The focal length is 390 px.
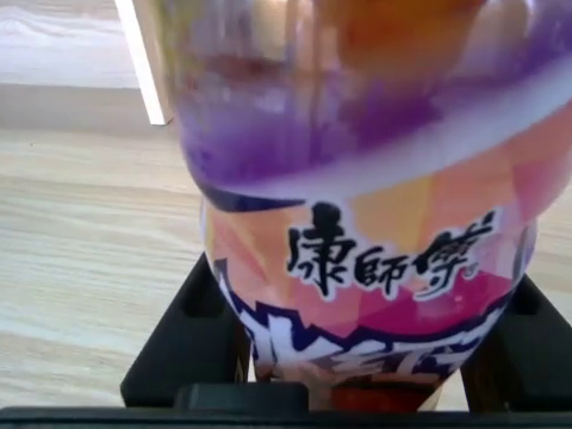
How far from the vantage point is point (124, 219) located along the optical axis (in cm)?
30.4

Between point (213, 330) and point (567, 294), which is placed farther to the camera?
point (567, 294)

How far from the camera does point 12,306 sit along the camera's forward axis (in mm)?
243

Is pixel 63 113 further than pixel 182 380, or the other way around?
pixel 63 113

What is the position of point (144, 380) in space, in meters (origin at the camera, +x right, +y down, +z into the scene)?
(-0.025, 0.029, 0.071)

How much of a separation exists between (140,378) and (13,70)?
63.8 centimetres

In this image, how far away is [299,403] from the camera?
6.0cm

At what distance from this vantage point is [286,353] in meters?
0.07

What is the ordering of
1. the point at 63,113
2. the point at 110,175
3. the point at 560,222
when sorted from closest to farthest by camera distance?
the point at 560,222 < the point at 110,175 < the point at 63,113

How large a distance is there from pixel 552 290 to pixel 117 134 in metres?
0.42

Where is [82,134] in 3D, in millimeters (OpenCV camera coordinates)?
(-219, -87, 441)

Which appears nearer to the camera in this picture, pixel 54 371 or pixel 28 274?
pixel 54 371

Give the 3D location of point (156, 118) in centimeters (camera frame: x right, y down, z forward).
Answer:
(-13.7, -10.3, 43.1)

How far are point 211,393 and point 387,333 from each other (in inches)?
1.19

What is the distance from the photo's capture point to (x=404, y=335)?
64 mm

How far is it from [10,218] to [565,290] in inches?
15.48

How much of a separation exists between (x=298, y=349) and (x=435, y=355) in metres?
0.03

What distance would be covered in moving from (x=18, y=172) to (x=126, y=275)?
20.8 cm

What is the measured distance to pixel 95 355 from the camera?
0.686 ft

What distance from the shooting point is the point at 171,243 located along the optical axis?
0.910 ft

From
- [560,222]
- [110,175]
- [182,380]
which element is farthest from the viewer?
[110,175]

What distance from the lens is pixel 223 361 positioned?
74mm

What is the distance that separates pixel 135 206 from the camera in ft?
1.04
